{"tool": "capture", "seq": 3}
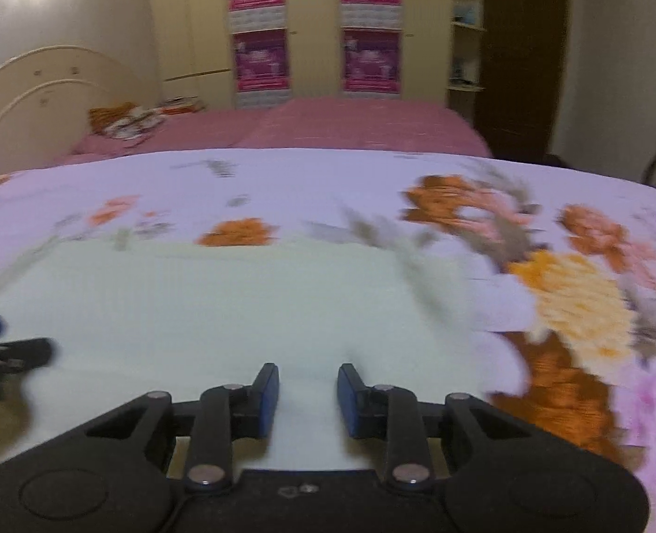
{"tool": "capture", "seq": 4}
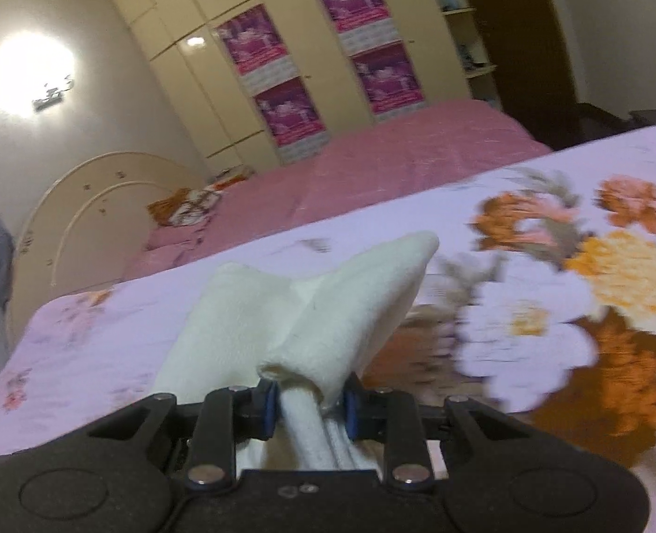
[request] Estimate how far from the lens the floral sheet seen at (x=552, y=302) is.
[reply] 248mm
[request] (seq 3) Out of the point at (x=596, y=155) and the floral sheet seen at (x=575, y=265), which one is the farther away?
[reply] the point at (x=596, y=155)
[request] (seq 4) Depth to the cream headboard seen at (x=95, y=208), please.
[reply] 1483mm
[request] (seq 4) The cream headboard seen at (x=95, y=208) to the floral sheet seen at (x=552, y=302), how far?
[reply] 1878mm
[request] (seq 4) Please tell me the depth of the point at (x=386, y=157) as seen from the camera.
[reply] 1404mm
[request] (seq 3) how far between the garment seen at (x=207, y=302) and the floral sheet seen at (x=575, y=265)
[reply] 287mm
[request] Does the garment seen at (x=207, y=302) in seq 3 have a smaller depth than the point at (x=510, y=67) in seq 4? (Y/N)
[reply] Y
